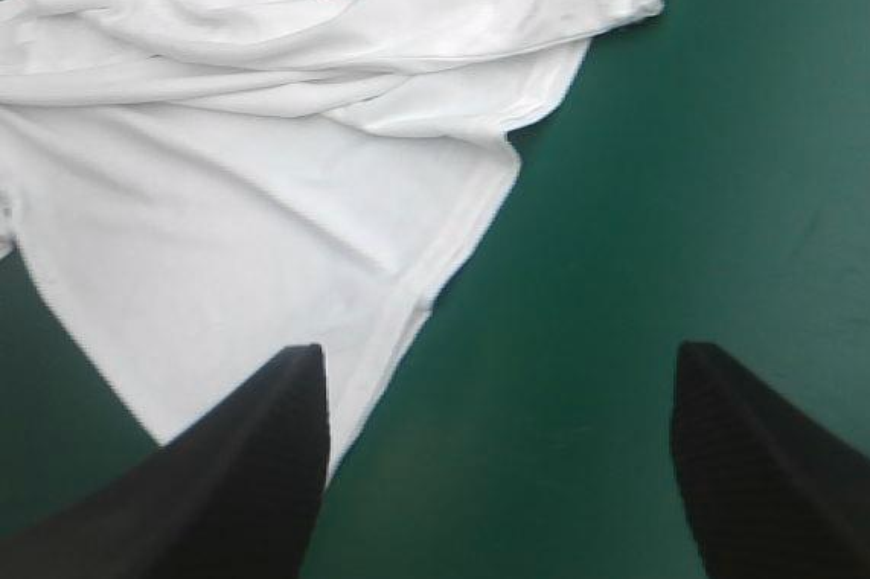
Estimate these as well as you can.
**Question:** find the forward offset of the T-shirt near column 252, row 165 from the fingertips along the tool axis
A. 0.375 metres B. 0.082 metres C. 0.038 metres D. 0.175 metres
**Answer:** A

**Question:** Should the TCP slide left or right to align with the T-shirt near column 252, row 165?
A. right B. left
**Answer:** B

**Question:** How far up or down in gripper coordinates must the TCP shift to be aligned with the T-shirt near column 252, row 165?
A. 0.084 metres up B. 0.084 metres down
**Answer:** B

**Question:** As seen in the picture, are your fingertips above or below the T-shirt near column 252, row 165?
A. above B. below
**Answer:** B

